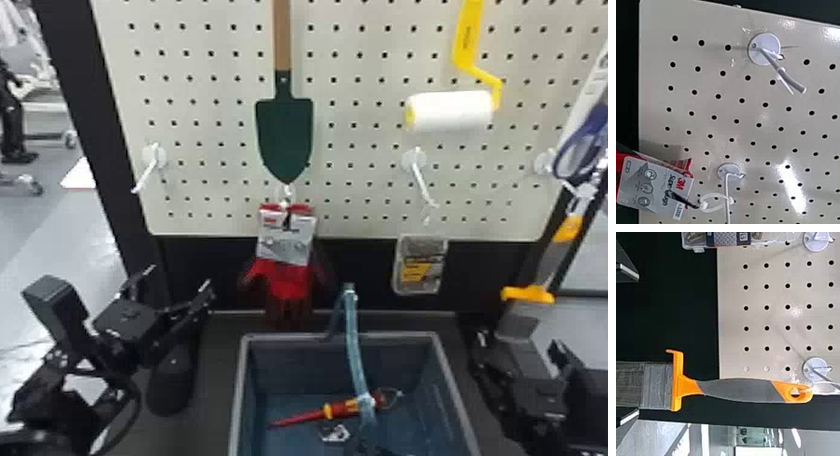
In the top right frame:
[request] Less than 40cm between the lens and the point at (736, 44)? Reply YES or NO.
[reply] YES
[request] Depth estimate for the point at (761, 136), please.
[reply] The camera is 27.4cm from the point at (761, 136).
[request] how about the point at (623, 147), is it farther than 40cm from the camera
Reply YES or NO.
[reply] NO
[request] Guess how far the point at (744, 93) is from the lens.
[reply] 24.6cm from the camera.
[request] How far away does the point at (812, 216) sit from the point where this was shot?
[reply] Roughly 34.9cm from the viewpoint.
